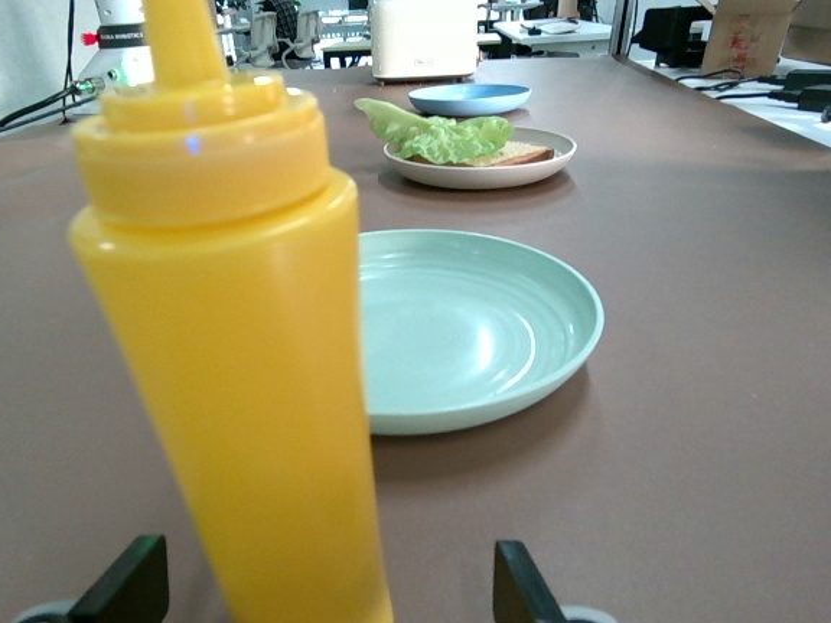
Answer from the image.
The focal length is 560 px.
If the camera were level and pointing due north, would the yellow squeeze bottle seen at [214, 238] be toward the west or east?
west
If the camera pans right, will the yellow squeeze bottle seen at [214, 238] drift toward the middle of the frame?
no
